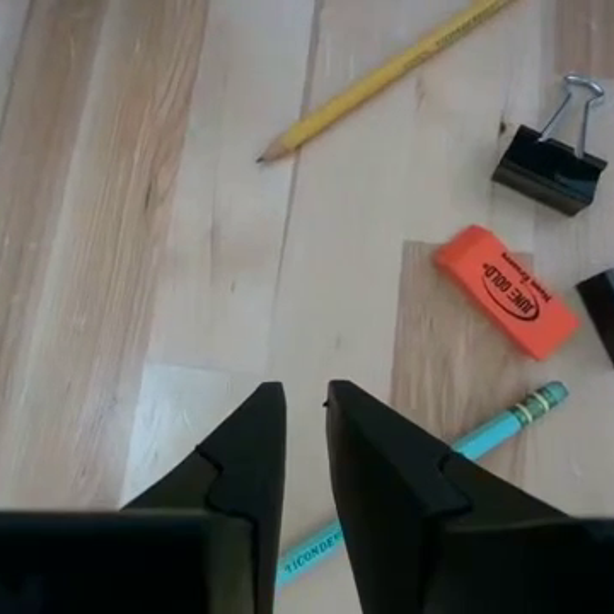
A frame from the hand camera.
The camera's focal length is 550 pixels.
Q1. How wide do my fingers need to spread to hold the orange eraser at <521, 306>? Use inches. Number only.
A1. 0.8

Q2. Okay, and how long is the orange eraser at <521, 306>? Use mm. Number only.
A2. 49

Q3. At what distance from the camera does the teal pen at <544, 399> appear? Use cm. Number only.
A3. 18.0

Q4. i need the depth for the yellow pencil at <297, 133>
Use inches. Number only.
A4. 8.4

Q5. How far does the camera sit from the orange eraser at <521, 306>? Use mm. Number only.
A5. 186

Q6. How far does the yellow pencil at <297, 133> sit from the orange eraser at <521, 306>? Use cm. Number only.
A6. 10.3

